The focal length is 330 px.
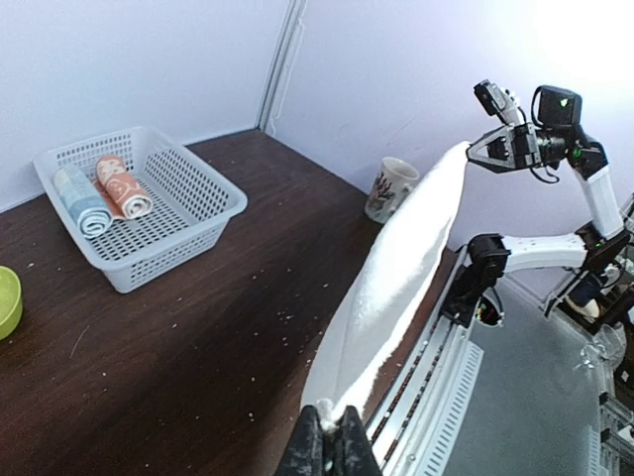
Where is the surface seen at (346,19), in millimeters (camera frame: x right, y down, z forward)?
(57, -620, 760)

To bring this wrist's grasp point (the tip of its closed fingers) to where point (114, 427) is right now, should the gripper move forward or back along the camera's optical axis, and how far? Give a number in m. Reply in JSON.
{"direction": "forward", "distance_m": 0.199}

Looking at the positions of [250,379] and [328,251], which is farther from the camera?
[328,251]

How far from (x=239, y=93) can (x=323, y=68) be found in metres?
0.25

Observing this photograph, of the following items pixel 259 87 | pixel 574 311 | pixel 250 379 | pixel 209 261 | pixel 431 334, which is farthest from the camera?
pixel 259 87

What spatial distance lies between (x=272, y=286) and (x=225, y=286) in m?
0.08

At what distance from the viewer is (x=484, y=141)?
1.374 feet

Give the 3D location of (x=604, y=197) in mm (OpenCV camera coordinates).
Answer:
(508, -91, 455)

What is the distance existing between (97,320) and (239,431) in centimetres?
24.4

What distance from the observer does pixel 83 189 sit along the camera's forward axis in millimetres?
445

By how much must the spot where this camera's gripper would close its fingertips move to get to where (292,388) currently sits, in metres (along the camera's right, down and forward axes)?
(-0.044, 0.132, 0.321)

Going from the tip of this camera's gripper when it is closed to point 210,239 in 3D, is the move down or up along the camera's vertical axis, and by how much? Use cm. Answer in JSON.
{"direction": "up", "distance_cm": 6.7}

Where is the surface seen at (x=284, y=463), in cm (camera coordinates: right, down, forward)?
(-0.9, 4.8, 6.3)

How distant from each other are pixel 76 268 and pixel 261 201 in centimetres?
39.6

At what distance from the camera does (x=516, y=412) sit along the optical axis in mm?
478

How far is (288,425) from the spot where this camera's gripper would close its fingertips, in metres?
0.33

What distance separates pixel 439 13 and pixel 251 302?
76.7 cm

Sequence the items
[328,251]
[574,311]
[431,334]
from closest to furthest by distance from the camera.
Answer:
[431,334] < [328,251] < [574,311]

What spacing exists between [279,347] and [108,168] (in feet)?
1.42

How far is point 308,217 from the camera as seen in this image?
0.71 metres

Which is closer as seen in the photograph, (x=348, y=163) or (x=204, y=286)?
(x=204, y=286)

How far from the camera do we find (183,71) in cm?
66.3

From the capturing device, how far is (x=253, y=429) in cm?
35.5

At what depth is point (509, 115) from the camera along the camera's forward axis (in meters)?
0.42

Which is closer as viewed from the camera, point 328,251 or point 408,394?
point 408,394

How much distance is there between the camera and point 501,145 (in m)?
0.42

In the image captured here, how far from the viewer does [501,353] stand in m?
0.58
